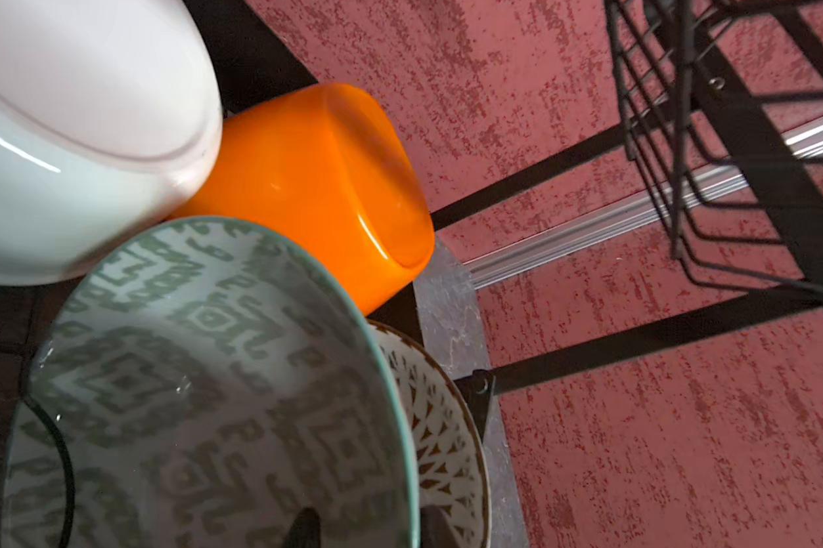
which way vertically in the image should the gripper go to move toward the dish rack at 814,237, down or up?
A) up
B) down
Answer: A
To widen the gripper's gap from the dish rack at 814,237, is a move to the left or to the right needed?
A) right
B) left
Answer: B
